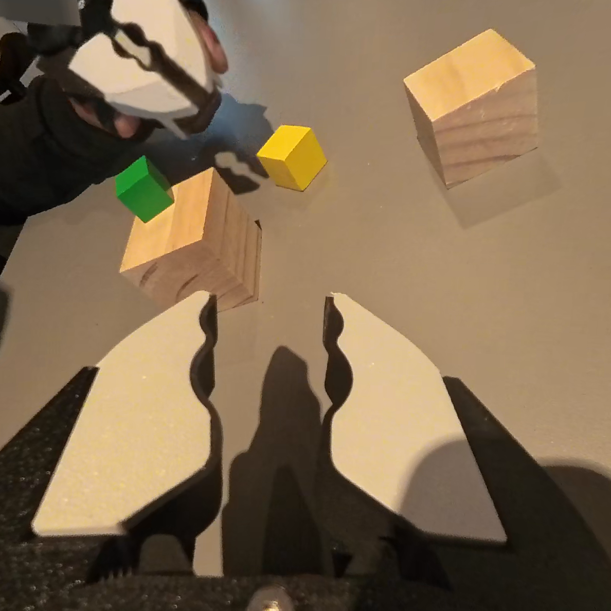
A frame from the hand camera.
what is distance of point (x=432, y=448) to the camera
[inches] 2.9 inches
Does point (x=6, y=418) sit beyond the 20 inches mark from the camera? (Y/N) N
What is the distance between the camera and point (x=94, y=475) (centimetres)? 6.4 centimetres
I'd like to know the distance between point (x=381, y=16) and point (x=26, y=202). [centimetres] 37.8 centimetres
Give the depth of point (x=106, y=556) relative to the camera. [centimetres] 5.8 centimetres
